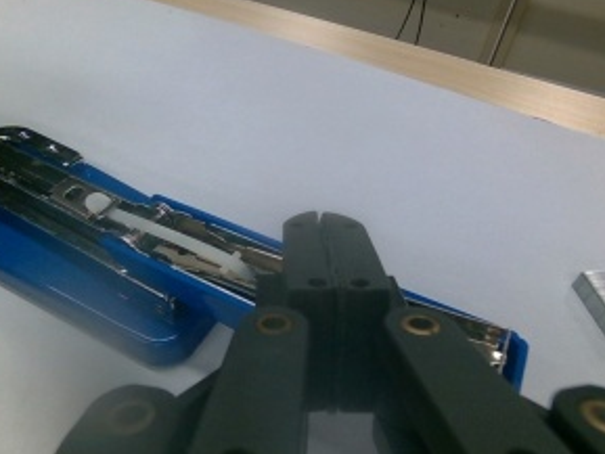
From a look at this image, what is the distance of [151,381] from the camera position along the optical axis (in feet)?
0.44

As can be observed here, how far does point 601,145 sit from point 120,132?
0.25 metres

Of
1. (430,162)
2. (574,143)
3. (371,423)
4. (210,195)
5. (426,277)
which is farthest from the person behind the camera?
(574,143)

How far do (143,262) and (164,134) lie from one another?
0.363ft

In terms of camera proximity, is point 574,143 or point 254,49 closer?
point 574,143

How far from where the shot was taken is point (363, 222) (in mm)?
189

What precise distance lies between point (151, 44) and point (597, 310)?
0.28 m

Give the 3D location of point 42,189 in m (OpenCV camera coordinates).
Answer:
(-0.086, -0.012, 0.146)

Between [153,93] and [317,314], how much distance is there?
20.9 centimetres

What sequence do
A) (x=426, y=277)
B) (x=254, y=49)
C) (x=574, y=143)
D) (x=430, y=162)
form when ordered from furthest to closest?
(x=254, y=49) > (x=574, y=143) > (x=430, y=162) > (x=426, y=277)

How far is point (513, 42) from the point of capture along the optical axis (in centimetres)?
124.1

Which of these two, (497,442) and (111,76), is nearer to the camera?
(497,442)

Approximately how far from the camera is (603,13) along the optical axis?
3.705ft

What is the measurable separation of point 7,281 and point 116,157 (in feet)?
0.25

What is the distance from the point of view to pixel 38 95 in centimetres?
23.6

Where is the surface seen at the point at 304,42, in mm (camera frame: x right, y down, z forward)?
(1, -145, 357)

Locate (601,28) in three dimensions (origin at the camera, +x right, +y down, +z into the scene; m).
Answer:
(0.737, -0.491, 1.149)

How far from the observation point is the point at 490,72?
0.35 meters

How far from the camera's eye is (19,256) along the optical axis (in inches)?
5.81

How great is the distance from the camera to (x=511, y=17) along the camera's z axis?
1207 mm

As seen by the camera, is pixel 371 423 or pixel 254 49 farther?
pixel 254 49

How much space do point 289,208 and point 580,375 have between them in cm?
11.7

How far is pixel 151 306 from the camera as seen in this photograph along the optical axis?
0.14 meters
